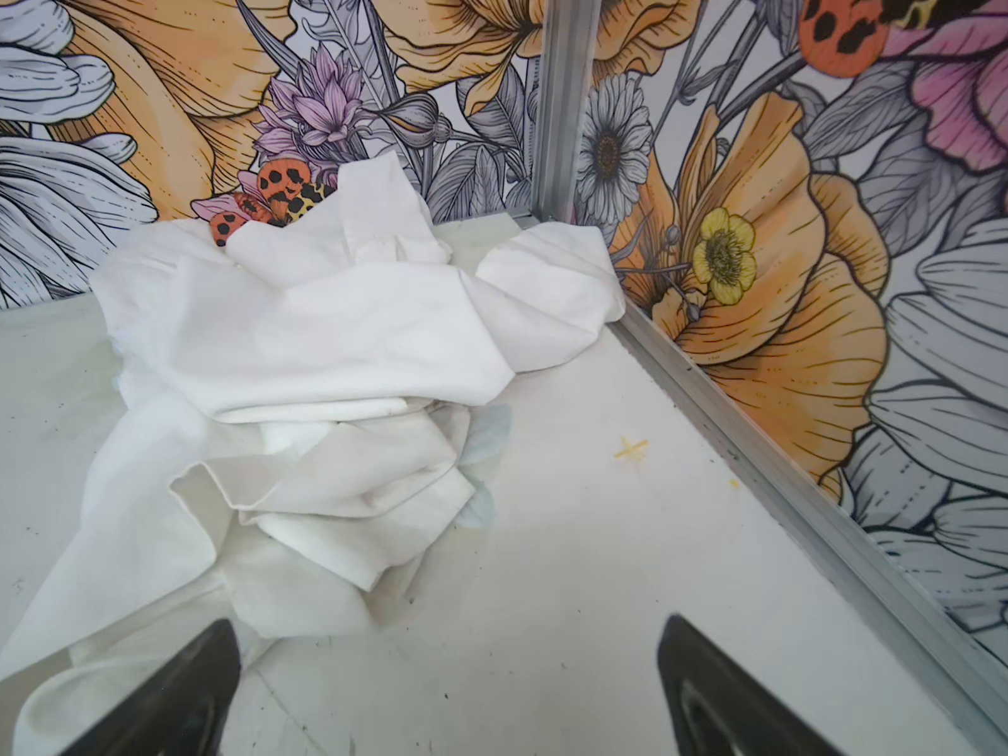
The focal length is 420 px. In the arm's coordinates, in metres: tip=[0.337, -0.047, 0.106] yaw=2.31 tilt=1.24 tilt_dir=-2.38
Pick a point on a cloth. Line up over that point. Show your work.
Cloth: pixel (314, 350)
Where the gripper would land: (462, 731)
Error right in the image ≈ -0.070 m
Error up in the image ≈ 0.147 m
Image right, in the arm's axes = (cos(yaw), sin(yaw)) = (cos(2.31), sin(2.31)) = (-0.674, 0.739)
Image up, in the arm's axes = (-sin(yaw), cos(yaw)) = (-0.739, -0.674)
Move = error right × image right + error up × image up = -0.070 × (-0.674, 0.739) + 0.147 × (-0.739, -0.674) = (-0.061, -0.151) m
New position = tip + move = (0.337, -0.047) + (-0.061, -0.151) = (0.276, -0.198) m
Distance to move = √((-0.061)² + (-0.151)²) = 0.163 m
Lined up to begin with (within 0.02 m)? 0.163 ≥ 0.02, so no
